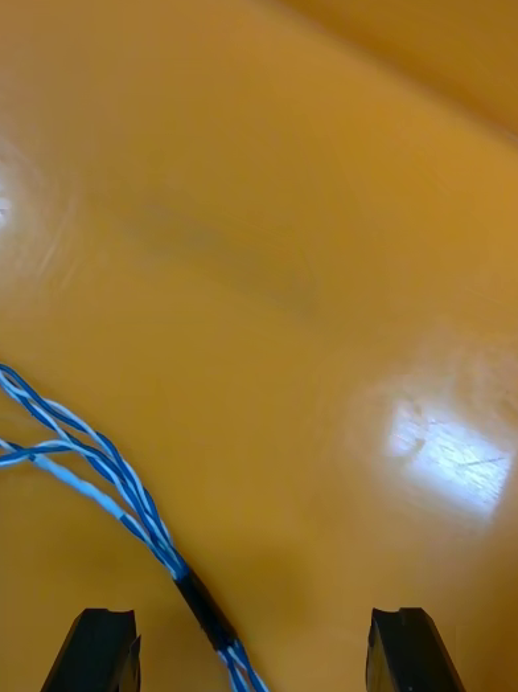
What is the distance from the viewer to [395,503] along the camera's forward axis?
128 mm

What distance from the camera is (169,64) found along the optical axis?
0.418 ft

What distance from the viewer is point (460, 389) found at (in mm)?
133

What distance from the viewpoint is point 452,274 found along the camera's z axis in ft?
0.444

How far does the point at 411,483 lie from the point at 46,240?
4.12 inches

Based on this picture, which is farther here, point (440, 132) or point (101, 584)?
point (440, 132)

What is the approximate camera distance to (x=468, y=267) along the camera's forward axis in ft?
0.447

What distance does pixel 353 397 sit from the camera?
0.128 meters

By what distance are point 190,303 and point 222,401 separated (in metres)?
0.024

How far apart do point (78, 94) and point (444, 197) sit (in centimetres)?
9.3

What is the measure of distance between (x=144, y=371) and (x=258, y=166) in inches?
2.23

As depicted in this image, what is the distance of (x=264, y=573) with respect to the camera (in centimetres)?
12.1

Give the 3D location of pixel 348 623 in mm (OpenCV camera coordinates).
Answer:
(22, 68, 123)

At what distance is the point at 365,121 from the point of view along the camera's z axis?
13.4 centimetres

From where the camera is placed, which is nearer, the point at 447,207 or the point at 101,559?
the point at 101,559

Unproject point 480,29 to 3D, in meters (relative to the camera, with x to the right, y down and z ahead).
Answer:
(0.051, -0.072, 0.123)
